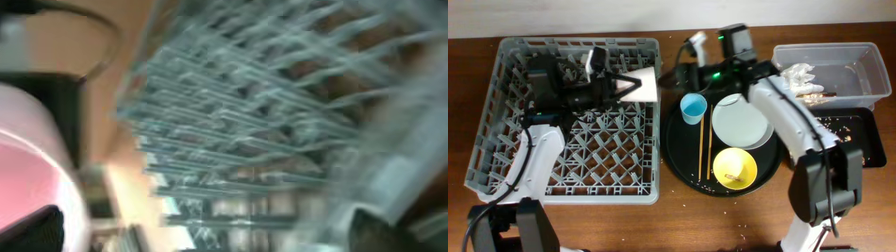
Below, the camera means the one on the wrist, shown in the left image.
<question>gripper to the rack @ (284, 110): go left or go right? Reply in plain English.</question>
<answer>With respect to the fingers, the rack @ (284, 110) is located on the right.</answer>
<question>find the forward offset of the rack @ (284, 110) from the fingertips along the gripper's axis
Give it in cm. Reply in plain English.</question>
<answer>In the pointing direction, the distance still to close between the jaws and the rack @ (284, 110) is 25.9 cm.</answer>
